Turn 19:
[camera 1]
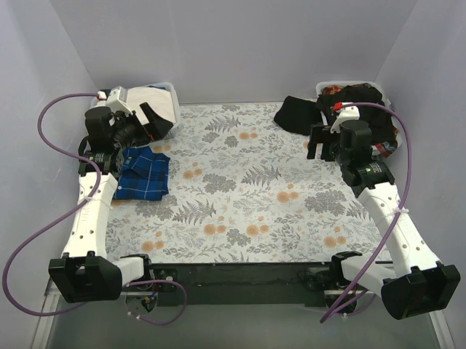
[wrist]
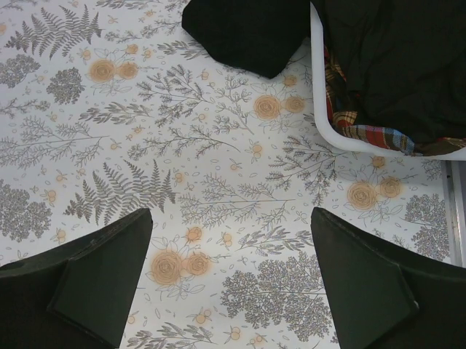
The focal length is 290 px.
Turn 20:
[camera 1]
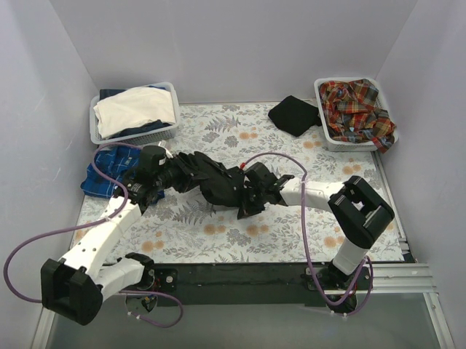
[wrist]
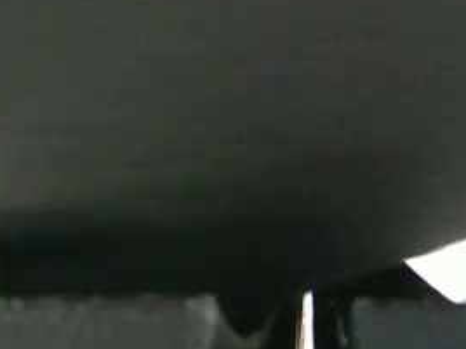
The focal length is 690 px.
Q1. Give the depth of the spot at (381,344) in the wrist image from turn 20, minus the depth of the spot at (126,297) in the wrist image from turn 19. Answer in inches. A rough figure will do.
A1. -3 inches

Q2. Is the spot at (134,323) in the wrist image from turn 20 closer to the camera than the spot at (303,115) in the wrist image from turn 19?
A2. Yes

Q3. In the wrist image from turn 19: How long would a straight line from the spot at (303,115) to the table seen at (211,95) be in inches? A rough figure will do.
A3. 5 inches

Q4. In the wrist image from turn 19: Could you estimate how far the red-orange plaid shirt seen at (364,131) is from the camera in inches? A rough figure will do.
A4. 12 inches

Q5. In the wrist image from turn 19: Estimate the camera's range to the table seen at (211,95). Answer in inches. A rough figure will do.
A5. 17 inches

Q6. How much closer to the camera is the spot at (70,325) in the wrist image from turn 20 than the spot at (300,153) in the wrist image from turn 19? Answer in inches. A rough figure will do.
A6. 14 inches

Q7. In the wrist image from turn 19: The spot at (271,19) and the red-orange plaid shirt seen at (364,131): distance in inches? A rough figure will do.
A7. 9 inches

